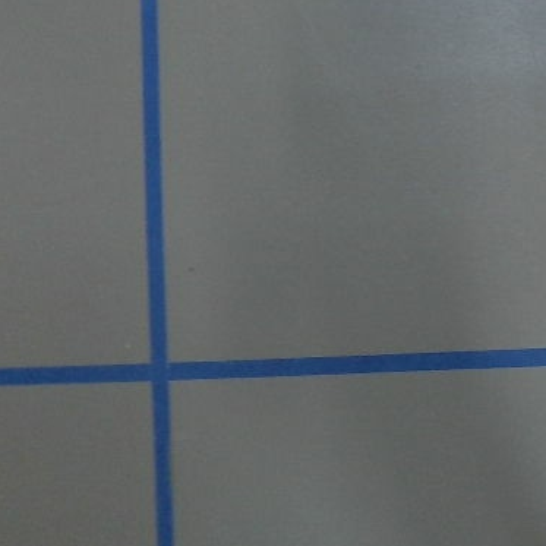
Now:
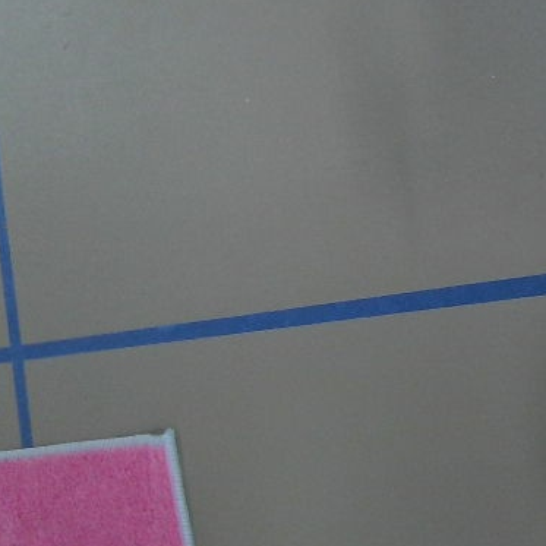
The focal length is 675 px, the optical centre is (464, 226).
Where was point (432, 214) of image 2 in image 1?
[2, 302]
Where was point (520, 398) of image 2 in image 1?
[57, 469]
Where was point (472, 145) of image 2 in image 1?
[45, 248]
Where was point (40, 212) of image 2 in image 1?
out of view
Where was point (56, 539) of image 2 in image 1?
out of view
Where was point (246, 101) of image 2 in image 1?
out of view
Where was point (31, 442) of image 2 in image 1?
out of view
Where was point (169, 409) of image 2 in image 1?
out of view
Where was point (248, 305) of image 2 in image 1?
out of view
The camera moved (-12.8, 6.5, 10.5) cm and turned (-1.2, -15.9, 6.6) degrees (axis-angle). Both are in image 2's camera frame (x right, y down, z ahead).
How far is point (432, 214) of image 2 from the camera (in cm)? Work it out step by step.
In image 1: (2, 302)
Lens distortion: small
Without the rotation = (2, 302) rotated by (1.2, 15.9, -6.6) degrees = (248, 315)
Parallax in x = 248 − 432 = -184 px
Pixels from centre = 248 − 464 = -216 px
Depth = (focal length × move right − pixels from centre × move ahead) / parallax = (675 × (-12.8) − (-216) × 10.5) / (-184) = (-8640 − (-2268)) / (-184) = -6372 / (-184) = 34.6 cm
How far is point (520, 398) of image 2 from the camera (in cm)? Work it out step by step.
In image 1: (57, 469)
Lens distortion: small
Without the rotation = (57, 469) rotated by (1.2, 15.9, -6.6) degrees = (307, 458)
Parallax in x = 307 − 520 = -213 px
Pixels from centre = 307 − 464 = -157 px
Depth = (focal length × move right − pixels from centre × move ahead) / parallax = (675 × (-12.8) − (-157) × 10.5) / (-213) = (-8640 − (-1648.5)) / (-213) = -6991.5 / (-213) = 32.8 cm
